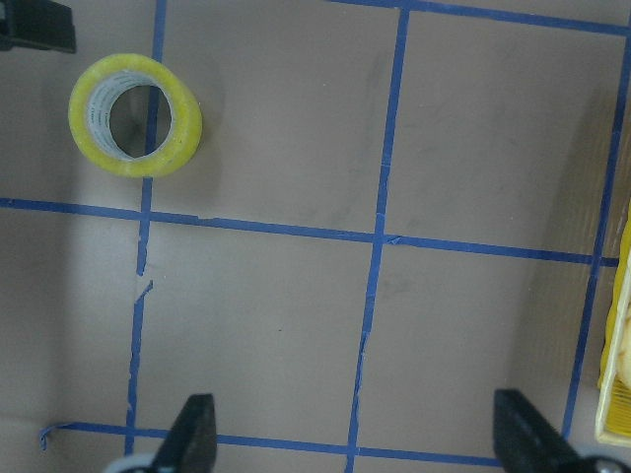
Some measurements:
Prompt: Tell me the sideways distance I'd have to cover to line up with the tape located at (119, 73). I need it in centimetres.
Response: Left 19.7 centimetres.

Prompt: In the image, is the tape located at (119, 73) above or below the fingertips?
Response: Above.

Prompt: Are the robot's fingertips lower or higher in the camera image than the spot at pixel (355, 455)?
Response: Higher.

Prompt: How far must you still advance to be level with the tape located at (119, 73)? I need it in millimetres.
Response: About 280 millimetres.

